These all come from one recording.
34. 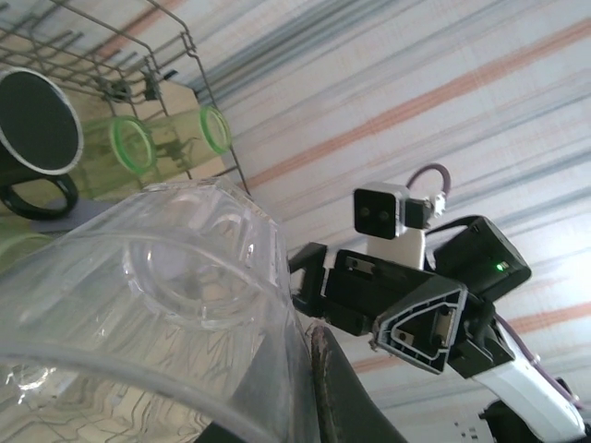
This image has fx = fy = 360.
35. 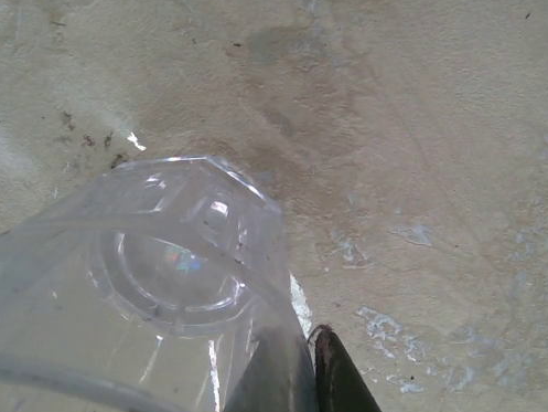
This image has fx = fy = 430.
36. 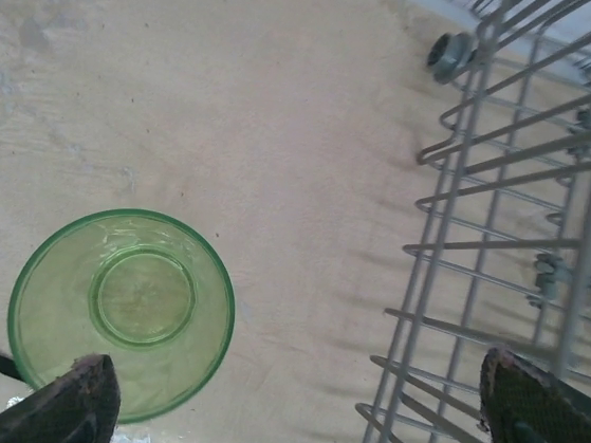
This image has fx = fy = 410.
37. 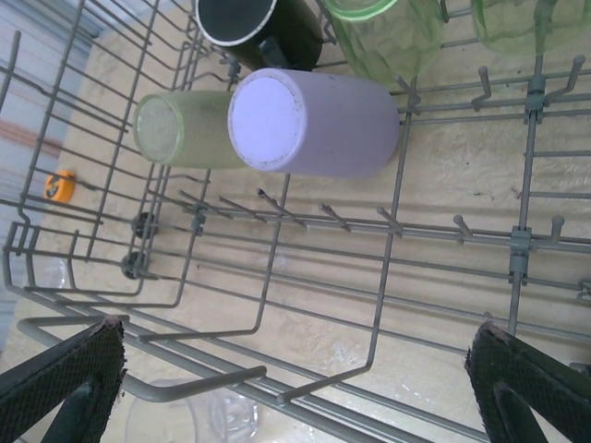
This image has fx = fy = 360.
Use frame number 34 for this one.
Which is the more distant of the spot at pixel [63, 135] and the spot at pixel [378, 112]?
The spot at pixel [378, 112] is deeper.
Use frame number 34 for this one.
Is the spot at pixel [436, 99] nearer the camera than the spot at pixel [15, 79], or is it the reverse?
Going with the spot at pixel [15, 79].
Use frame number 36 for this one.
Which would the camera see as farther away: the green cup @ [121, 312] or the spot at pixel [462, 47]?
Looks like the spot at pixel [462, 47].
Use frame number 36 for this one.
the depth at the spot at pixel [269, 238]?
I'd estimate 0.270 m.
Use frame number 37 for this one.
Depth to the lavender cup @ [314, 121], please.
0.210 m.
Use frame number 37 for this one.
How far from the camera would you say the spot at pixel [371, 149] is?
Maybe 0.269 m.
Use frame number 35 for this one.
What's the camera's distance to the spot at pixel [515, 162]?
Estimated at 0.135 m.
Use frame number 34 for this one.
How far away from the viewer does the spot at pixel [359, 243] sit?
Approximately 0.844 m.
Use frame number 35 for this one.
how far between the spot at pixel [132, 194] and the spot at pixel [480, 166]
Approximately 0.111 m.
